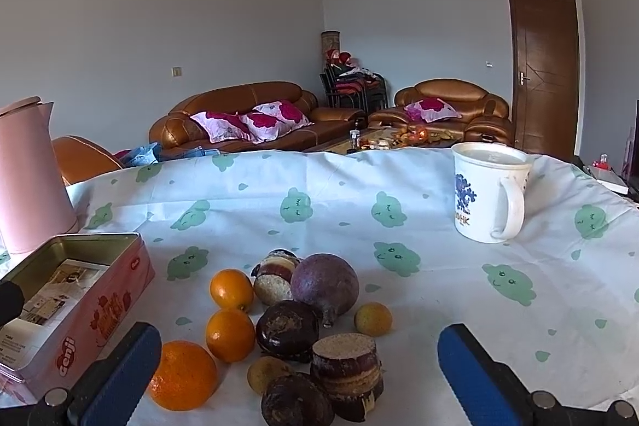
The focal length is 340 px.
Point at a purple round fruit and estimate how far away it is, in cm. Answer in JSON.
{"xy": [326, 280], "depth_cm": 23.8}
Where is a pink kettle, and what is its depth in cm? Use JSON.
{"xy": [21, 175], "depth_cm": 35.4}
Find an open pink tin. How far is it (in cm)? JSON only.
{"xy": [76, 307], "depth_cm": 21.3}
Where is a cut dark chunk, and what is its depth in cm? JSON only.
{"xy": [347, 364], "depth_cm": 17.0}
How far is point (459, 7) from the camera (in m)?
3.056
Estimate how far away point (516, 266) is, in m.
0.288
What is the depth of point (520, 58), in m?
2.919
